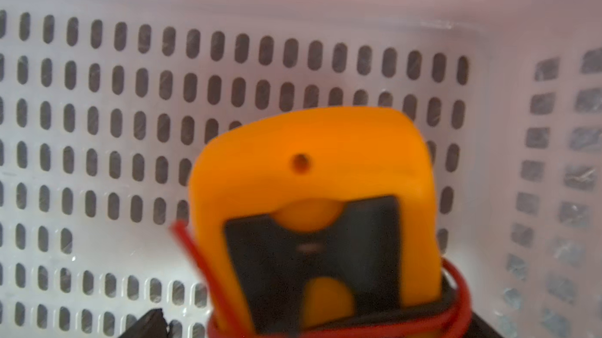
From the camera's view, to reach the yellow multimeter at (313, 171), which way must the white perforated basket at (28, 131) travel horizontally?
right
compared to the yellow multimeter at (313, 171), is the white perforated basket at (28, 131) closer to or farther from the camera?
farther
